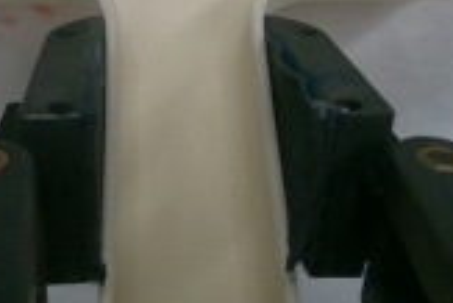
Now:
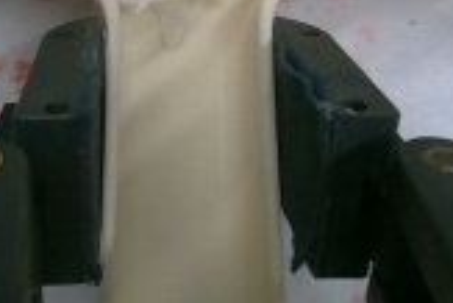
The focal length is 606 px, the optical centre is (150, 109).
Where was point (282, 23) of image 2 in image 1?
on the gripper
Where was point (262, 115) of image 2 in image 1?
moved
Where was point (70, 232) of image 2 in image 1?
on the gripper
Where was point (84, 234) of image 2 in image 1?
on the gripper
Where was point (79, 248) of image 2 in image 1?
on the gripper
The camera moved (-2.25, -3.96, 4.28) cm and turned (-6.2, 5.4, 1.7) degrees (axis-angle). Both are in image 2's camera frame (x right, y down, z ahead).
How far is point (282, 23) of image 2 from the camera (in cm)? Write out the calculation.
Same point in image 1: it moves with the camera, so can't triangulate
Estimated depth ~ 9.7 cm
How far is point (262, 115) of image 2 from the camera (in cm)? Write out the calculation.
Same point in image 1: it moved, so can't triangulate
Estimated depth ~ 9.3 cm
